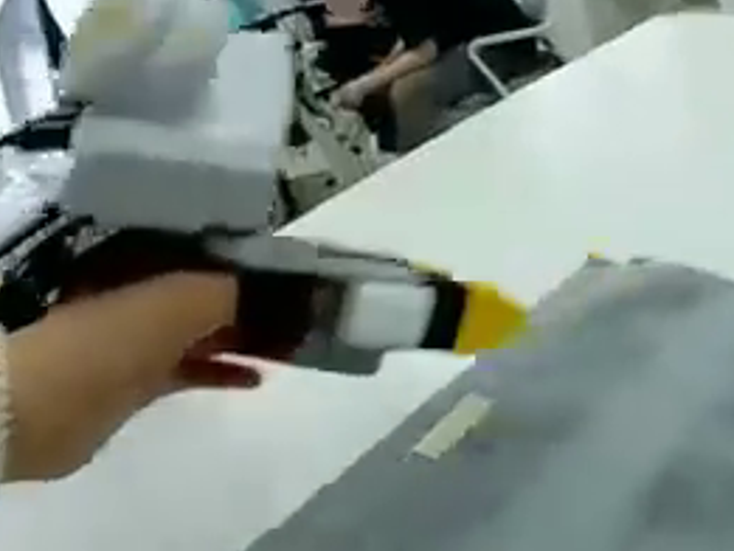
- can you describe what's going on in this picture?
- it's a blurry shot of a bare arm reaching in from the left, with a hand at a dark and white device over a pale work surface. some grey material is spread out in front, and the background is cluttered with someone in dark clothes partly in view.
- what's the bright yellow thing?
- it's the tapered tip of the device at the end of the arm.
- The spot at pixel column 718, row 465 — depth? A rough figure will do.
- about 0.21m
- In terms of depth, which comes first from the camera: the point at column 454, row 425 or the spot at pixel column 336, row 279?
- the spot at pixel column 336, row 279
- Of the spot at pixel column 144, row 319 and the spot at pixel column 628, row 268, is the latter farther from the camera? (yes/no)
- yes
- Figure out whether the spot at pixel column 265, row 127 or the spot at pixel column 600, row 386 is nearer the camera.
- the spot at pixel column 265, row 127
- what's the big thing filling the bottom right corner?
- it's a grey piece of what looks like fabric, laid out flat.
